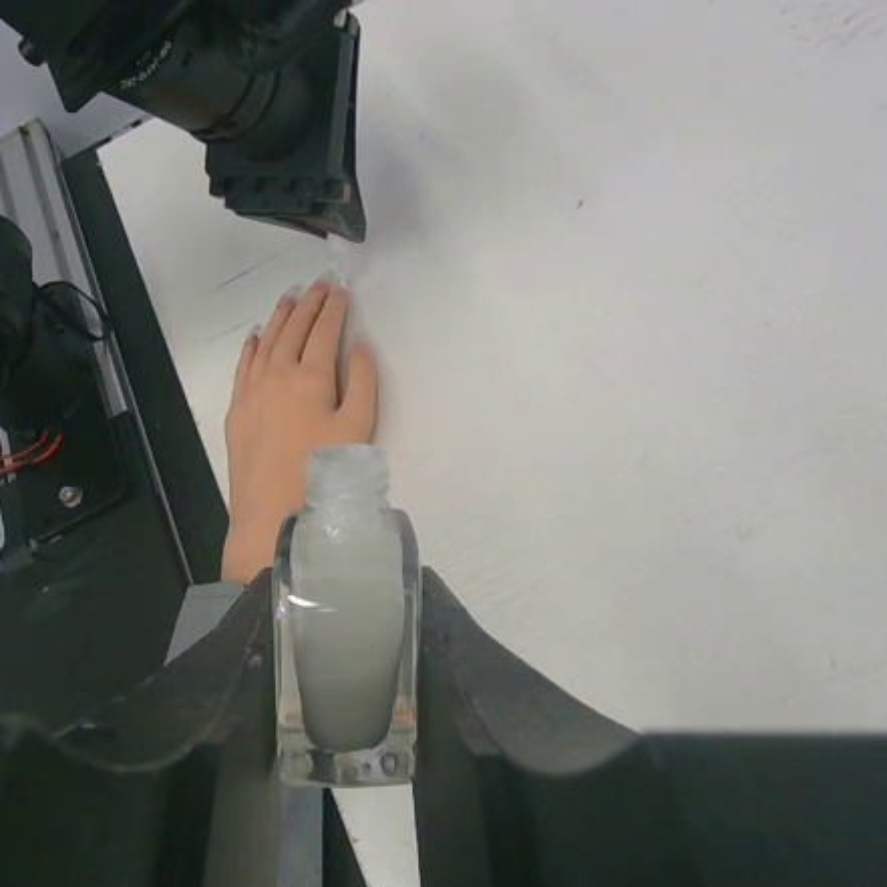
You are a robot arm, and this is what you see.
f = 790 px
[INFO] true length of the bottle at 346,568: 2.0 inches.
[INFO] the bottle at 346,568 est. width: 0.8 inches.
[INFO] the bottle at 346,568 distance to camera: 4.5 inches.
